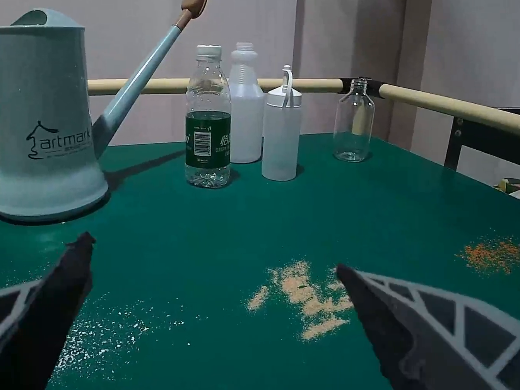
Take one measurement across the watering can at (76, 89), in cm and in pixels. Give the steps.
Physical size ≈ 20.8 cm
Endpoints: (64, 15), (95, 203)
Apparent size = √((95 - 64)² + (203 - 15)²) = 191 px
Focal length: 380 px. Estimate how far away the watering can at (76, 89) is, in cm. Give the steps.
Distance = focal length · physical size / apparent size = 380 · 20.8 / 191 = 41.4 cm
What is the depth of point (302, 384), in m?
0.222
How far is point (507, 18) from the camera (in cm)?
205.2
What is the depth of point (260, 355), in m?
0.244
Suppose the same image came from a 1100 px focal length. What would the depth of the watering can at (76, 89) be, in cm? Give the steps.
Distance = focal length · physical size / apparent size = 1100 · 20.8 / 191 = 119.8 cm
